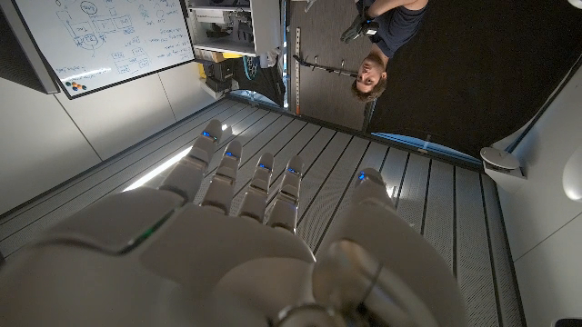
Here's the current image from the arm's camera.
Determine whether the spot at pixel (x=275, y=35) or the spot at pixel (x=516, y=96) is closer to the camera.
spot at pixel (x=516, y=96)
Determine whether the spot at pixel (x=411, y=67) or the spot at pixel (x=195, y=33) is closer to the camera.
spot at pixel (x=411, y=67)
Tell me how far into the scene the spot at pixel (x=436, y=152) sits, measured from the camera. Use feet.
6.7
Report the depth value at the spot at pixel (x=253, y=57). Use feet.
6.9
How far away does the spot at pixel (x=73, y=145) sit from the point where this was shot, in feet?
6.0
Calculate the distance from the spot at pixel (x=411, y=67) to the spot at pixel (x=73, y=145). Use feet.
10.1
